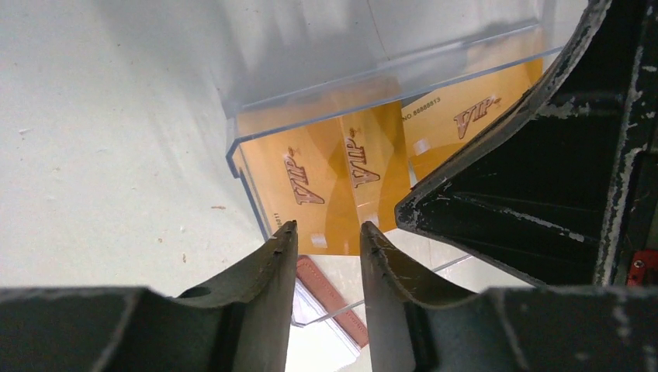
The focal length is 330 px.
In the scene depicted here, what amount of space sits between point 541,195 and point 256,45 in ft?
0.45

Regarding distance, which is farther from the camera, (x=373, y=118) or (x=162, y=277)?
(x=162, y=277)

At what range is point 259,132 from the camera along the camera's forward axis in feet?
0.54

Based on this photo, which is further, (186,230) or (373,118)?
(186,230)

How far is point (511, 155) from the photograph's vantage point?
0.11 meters

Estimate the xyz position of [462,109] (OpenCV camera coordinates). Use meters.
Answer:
(0.078, -0.046, 0.198)

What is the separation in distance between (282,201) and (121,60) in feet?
0.32

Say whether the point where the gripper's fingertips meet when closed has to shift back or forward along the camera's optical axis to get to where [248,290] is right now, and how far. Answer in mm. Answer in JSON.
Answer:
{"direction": "back", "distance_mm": 76}

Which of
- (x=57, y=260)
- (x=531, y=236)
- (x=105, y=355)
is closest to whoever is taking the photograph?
(x=105, y=355)

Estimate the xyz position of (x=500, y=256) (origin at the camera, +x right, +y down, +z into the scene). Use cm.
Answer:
(6.4, 2.7, 12.7)

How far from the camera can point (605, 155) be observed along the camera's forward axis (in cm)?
9.3

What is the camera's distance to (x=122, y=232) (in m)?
0.18

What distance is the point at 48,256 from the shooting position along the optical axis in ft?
0.56

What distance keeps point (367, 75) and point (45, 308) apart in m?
0.17

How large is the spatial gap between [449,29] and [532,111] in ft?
0.36

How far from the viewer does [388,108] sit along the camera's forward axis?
165 mm

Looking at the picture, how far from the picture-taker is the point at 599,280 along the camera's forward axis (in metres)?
0.10

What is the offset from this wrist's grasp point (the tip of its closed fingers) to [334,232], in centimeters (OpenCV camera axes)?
(0.3, 0.6, 3.4)

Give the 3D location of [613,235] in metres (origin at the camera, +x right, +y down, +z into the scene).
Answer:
(0.078, 0.013, 0.091)

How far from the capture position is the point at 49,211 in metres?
0.16

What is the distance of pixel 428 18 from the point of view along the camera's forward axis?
0.18m

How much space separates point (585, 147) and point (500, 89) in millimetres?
120

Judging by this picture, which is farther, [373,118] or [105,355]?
[373,118]

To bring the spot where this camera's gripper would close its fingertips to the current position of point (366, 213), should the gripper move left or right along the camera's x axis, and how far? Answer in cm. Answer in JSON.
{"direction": "right", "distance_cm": 2.1}

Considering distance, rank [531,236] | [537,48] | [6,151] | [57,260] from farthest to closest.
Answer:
[537,48] → [57,260] → [6,151] → [531,236]

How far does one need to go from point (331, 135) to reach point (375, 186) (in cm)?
3.9

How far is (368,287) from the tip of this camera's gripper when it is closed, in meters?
0.04
